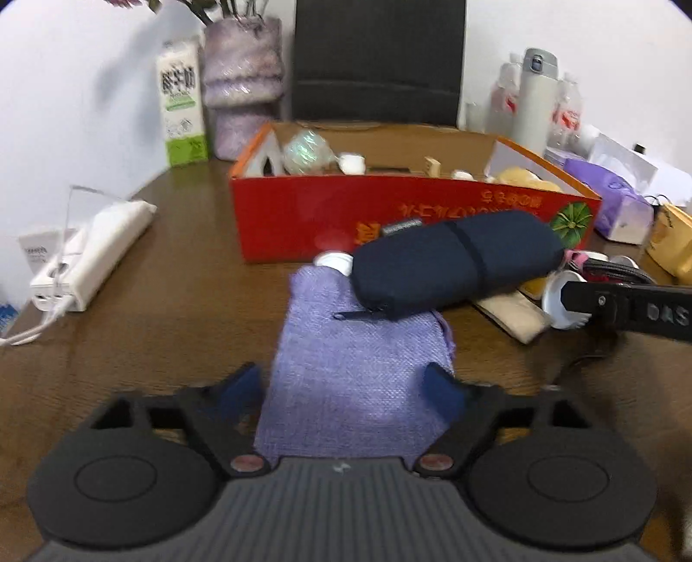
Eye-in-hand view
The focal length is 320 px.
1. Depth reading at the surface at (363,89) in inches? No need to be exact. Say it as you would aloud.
Sixteen inches.
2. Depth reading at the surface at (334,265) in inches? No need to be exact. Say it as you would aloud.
Nine inches.
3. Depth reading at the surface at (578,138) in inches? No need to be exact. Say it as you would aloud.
Nineteen inches.
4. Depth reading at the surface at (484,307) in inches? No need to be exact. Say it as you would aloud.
Eight inches.
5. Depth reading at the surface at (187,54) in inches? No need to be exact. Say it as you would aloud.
Fourteen inches.
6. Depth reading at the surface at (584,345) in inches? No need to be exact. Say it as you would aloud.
Seven inches.
